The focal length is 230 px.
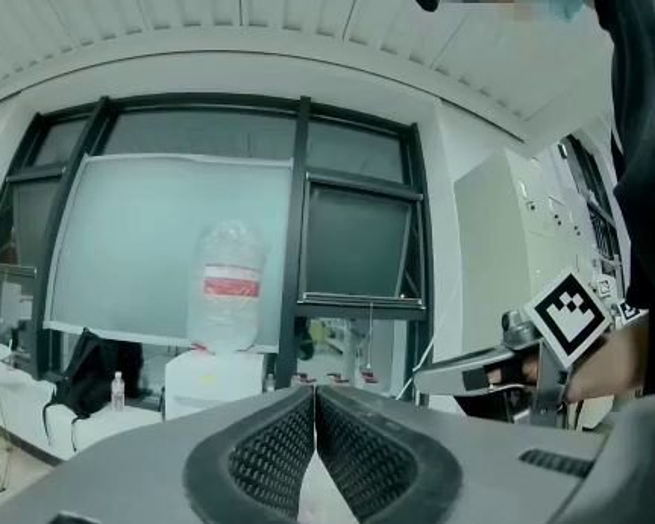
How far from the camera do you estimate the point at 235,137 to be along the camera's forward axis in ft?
5.64

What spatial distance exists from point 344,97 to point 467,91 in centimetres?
127.7

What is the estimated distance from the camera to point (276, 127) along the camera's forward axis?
182.3 centimetres

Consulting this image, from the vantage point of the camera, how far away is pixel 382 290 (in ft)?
5.63

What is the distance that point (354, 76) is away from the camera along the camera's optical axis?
1592mm

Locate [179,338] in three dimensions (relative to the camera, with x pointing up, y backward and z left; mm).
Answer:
(-488, -1254, 953)

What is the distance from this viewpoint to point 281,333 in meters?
1.30

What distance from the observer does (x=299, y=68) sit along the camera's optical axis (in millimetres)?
1523

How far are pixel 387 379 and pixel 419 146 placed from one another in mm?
2057

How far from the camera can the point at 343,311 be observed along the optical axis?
145.8cm

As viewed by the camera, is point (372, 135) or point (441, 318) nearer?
point (441, 318)

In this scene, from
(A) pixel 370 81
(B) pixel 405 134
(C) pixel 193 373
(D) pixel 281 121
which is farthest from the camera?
(B) pixel 405 134

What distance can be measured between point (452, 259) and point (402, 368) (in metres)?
0.93

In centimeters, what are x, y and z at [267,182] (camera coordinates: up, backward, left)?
(59.8, -162.3, 44.0)

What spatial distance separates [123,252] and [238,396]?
139.6cm

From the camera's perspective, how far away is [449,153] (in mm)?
1608

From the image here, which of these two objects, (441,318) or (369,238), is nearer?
(441,318)

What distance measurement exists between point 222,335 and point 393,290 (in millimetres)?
1351

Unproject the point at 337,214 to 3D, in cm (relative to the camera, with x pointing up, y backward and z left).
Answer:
(36.3, -171.6, -7.6)

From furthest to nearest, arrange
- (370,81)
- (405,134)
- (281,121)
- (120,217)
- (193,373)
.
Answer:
(405,134) → (281,121) → (370,81) → (120,217) → (193,373)

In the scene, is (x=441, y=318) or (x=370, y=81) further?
(x=370, y=81)

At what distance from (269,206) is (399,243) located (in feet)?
3.46

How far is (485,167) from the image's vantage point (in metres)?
1.23
